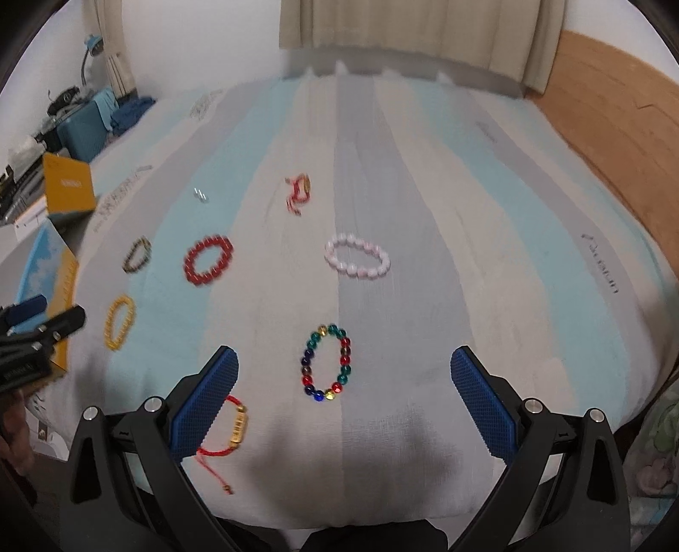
From the viewpoint of this photo, point <275, 157> is 49.1 cm away.
From the viewpoint of this photo, point <469, 110> is 75.9 cm away.
From the viewpoint of this photo, point <253, 421> is 20.4 cm away.
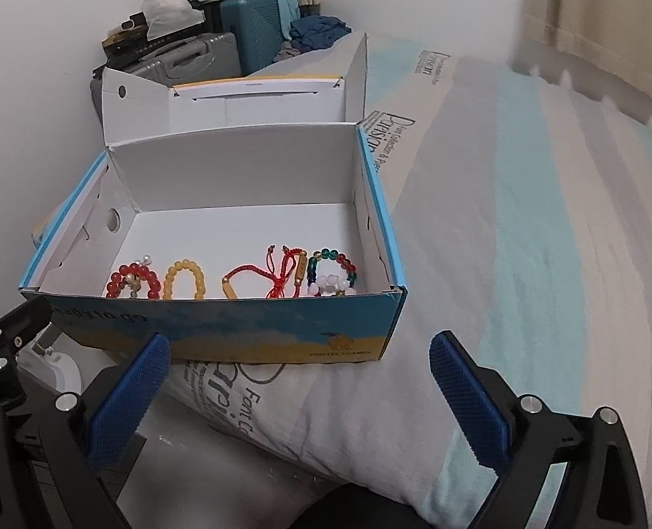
From the viewpoint of this photo, point <235, 267> is 36.3 cm away.
From the viewpoint of this photo, point <327, 280> is 33.2 cm away.
From the viewpoint of this photo, point <335, 71> is 84.9 cm away.
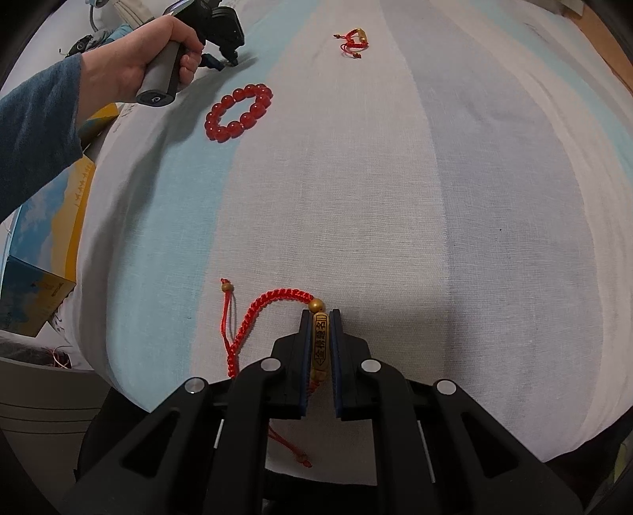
From the viewpoint of this photo, point <479, 267> is 11.8 cm away.
From the viewpoint of this photo, point <468, 221> is 12.7 cm away.
From the viewpoint of this photo, point <371, 189> is 14.5 cm away.
